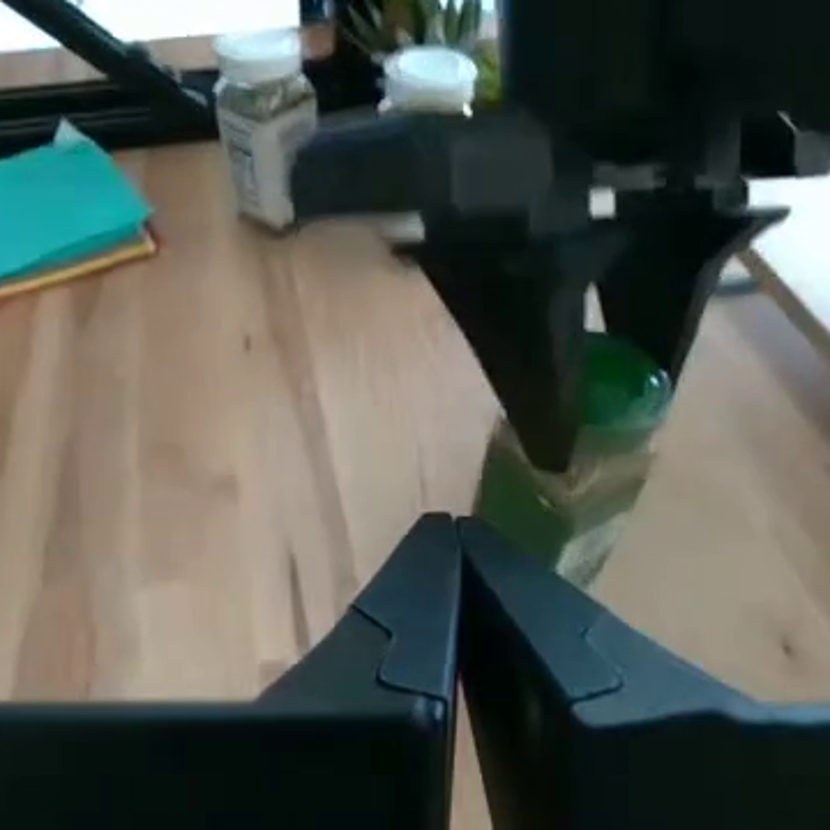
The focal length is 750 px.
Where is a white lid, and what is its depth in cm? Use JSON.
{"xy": [261, 56], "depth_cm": 37.9}
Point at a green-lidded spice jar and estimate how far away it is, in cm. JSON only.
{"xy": [559, 510], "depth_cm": 22.7}
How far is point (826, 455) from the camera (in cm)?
34.5
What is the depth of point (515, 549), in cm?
9.3
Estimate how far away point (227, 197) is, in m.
0.486
